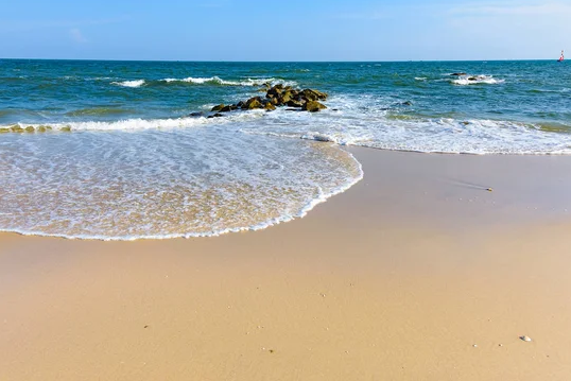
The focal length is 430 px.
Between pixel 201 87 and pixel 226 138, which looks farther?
pixel 201 87

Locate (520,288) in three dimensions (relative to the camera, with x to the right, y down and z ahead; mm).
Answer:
(2108, 875, 3919)

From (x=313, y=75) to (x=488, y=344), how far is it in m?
47.4

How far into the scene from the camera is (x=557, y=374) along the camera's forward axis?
287cm

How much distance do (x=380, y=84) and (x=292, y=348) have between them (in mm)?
34682

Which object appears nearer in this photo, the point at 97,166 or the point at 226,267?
the point at 226,267

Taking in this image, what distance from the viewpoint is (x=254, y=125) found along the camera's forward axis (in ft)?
46.3

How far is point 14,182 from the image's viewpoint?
7067 mm

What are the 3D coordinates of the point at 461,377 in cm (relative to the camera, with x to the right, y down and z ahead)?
(114, 121, 283)

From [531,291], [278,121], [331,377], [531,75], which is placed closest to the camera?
[331,377]

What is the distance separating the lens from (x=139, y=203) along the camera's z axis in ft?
19.9

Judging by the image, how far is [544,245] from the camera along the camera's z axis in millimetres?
4858

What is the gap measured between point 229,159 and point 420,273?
5.46 meters

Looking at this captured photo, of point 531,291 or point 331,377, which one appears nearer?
point 331,377

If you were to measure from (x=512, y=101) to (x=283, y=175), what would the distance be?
59.9ft

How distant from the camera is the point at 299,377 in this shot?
282 centimetres

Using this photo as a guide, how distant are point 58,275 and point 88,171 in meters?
4.15

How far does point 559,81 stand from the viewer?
36235mm

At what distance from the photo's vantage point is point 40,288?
153 inches

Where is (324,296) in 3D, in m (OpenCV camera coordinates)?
(0.33, 0.91, 3.74)

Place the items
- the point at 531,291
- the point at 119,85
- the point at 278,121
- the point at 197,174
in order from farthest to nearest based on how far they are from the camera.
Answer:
the point at 119,85
the point at 278,121
the point at 197,174
the point at 531,291

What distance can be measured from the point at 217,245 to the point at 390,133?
349 inches

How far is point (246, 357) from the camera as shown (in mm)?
2992
